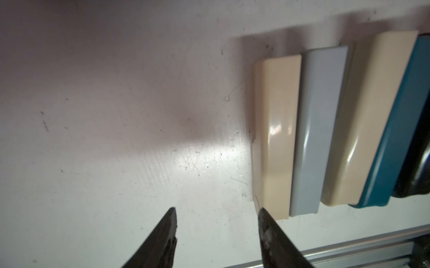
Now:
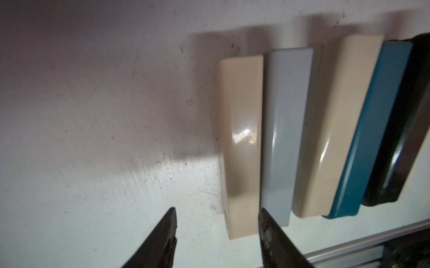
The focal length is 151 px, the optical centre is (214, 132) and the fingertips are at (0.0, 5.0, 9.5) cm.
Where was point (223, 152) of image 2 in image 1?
[260, 145]
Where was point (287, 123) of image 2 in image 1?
[320, 118]
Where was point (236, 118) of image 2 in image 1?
[274, 114]
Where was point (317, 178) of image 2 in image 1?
[346, 169]
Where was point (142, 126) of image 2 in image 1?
[185, 120]
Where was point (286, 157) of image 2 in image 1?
[318, 149]
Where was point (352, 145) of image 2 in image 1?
[383, 137]
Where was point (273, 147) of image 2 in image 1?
[305, 141]
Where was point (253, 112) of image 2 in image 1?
[289, 108]
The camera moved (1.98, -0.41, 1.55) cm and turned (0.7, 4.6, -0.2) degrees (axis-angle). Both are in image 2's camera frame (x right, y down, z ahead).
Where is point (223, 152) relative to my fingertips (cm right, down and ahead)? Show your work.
Match in image 1: (260, 145)
Lens distortion: small
Without the rotation = (260, 145) rotated by (-0.7, -4.6, 0.2) degrees = (247, 147)
Disparity in x = 247 - 223 = 24 px
Pixels from centre = 247 - 214 = 33 px
Depth = (focal length · move right - pixels from centre · move ahead) / disparity = (151 · 1.98 - 33 · 1.55) / 24 = (298.98 - 51.15) / 24 = 247.83 / 24 = 10.3 cm
Right of the camera = (x - centre x) · depth / focal length = (223 - 214) · 10.3 / 151 = 0.6 cm
Down from the camera = (y - centre y) · depth / focal length = (152 - 132) · 10.3 / 151 = 1.4 cm
From the fingertips = (right, down, depth) - fingertips = (0.6, 1.4, 10.3) - (0.0, 5.0, 9.5) = (0.6, -3.6, 0.8) cm
Between the fingers? no
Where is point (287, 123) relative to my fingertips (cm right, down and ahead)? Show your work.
Match in image 1: (320, 118)
Lens distortion: small
Without the rotation = (320, 118) rotated by (-0.7, -4.6, 0.2) degrees = (303, 121)
Disparity in x = 303 - 287 = 16 px
Pixels from centre = 303 - 214 = 89 px
Depth = (focal length · move right - pixels from centre · move ahead) / disparity = (151 · 1.98 - 89 · 1.55) / 16 = (298.98 - 137.95) / 16 = 161.03 / 16 = 10.1 cm
Right of the camera = (x - centre x) · depth / focal length = (287 - 214) · 10.1 / 151 = 4.9 cm
Down from the camera = (y - centre y) · depth / focal length = (123 - 132) · 10.1 / 151 = -0.6 cm
From the fingertips = (right, down, depth) - fingertips = (4.9, -0.6, 10.1) - (0.0, 5.0, 9.5) = (4.9, -5.6, 0.6) cm
Between the fingers? no
